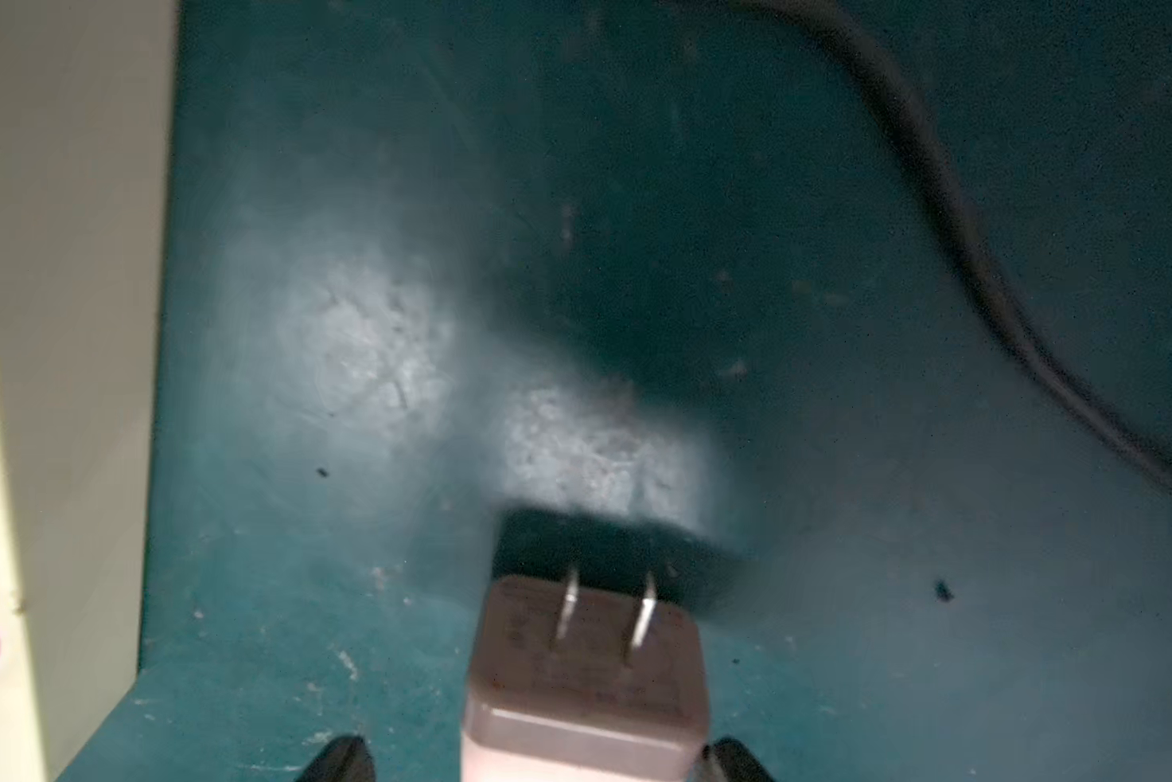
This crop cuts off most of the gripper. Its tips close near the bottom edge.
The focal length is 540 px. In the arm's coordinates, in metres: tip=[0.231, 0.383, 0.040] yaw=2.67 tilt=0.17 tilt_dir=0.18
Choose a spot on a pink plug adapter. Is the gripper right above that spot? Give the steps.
Pink plug adapter: at (580, 710)
Spot straight below the gripper: (527, 772)
Gap right in the picture ≈ 0.008 m
Gap up in the picture ≈ 0.017 m
Picture right, in the arm's axes = (cos(yaw), sin(yaw)) = (cos(2.67), sin(2.67)) = (-0.891, 0.454)
Picture up, in the arm's axes = (-sin(yaw), cos(yaw)) = (-0.454, -0.891)
Move = gap right · picture right + gap up · picture up = 0.008 · (-0.891, 0.454) + 0.017 · (-0.454, -0.891) = (-0.015, -0.012) m
New position = tip + move = (0.231, 0.383) + (-0.015, -0.012) = (0.216, 0.371) m
Distance to move = √((-0.015)² + (-0.012)²) = 0.019 m
Lined up (within 0.02 m)? 0.019 < 0.02, so yes
